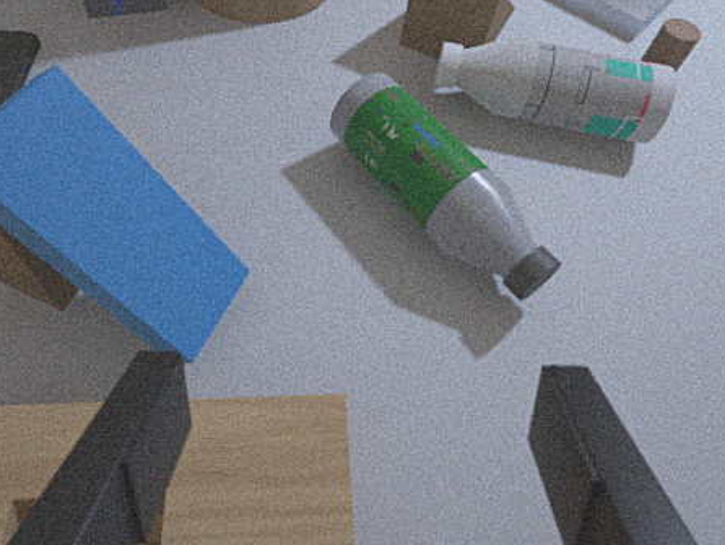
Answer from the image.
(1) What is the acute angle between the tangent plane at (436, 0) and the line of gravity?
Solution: 0°
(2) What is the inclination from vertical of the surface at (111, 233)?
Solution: 38°
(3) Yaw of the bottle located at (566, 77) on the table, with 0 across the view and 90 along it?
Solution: 11°
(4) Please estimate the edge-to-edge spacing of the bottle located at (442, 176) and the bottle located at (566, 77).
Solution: 3.6 centimetres
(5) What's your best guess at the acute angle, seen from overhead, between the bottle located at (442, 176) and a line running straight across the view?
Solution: 52°
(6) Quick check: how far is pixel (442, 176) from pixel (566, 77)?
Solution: 12.9 centimetres
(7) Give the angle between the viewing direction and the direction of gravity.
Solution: 31°
